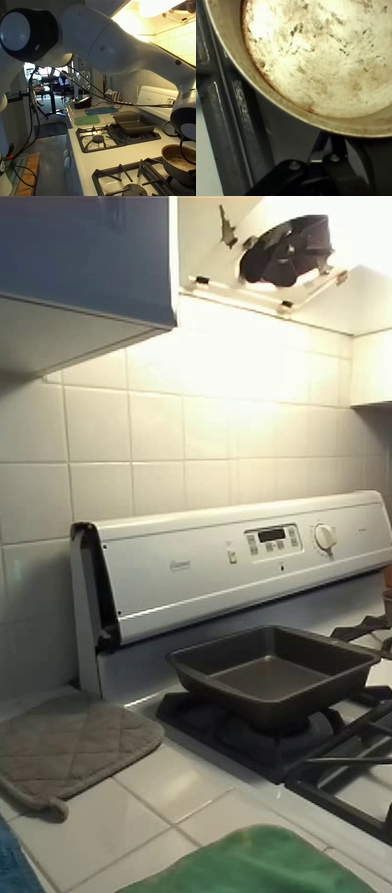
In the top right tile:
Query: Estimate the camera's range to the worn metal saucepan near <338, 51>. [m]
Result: 0.167 meters
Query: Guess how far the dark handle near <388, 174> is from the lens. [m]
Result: 0.119 meters
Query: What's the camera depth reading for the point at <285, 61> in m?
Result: 0.162 meters
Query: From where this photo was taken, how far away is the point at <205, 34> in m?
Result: 0.206 meters
